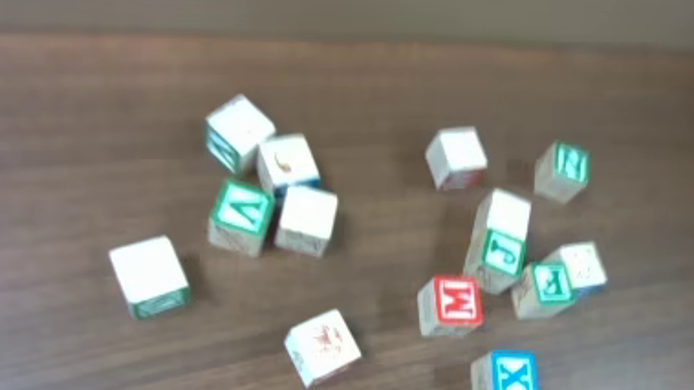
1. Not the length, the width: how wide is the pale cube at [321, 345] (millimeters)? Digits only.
34
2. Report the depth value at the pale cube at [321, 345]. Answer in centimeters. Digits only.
32.8
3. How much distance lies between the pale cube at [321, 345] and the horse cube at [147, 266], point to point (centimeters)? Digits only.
10.0
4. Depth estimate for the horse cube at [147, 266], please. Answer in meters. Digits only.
0.312
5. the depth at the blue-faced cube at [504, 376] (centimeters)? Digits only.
35.8
